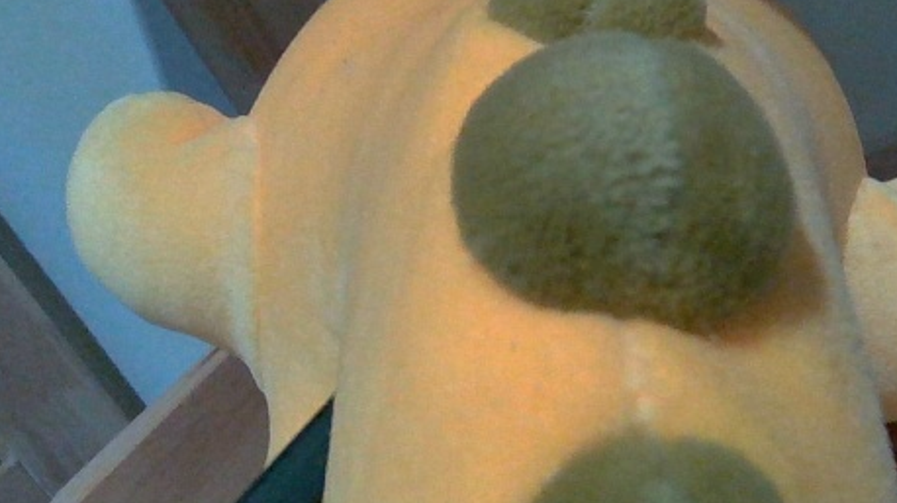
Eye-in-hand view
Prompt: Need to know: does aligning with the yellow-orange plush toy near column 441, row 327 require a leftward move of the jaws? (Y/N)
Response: Y

